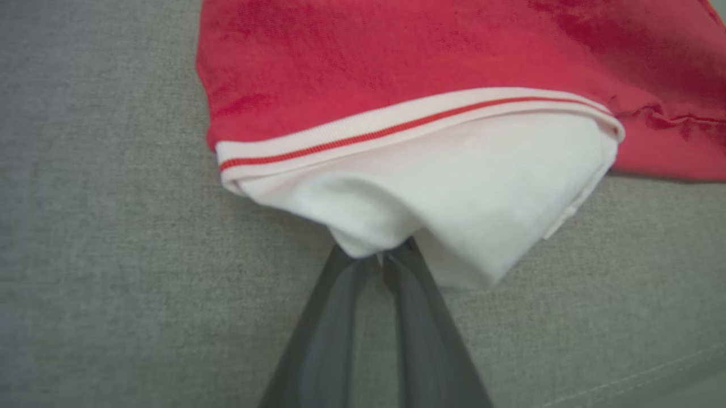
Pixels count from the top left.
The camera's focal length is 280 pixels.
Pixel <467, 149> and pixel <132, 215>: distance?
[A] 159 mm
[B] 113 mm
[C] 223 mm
B
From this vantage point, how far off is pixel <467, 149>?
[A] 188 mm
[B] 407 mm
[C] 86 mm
C
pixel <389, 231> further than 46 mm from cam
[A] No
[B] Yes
B
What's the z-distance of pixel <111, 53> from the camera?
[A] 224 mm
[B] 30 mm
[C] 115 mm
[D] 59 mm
C
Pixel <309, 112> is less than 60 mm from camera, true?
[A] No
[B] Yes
A
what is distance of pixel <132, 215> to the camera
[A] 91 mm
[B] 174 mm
A
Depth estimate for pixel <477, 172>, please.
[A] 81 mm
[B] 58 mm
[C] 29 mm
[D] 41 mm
A
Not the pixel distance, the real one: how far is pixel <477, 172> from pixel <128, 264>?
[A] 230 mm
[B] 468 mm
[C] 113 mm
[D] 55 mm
C
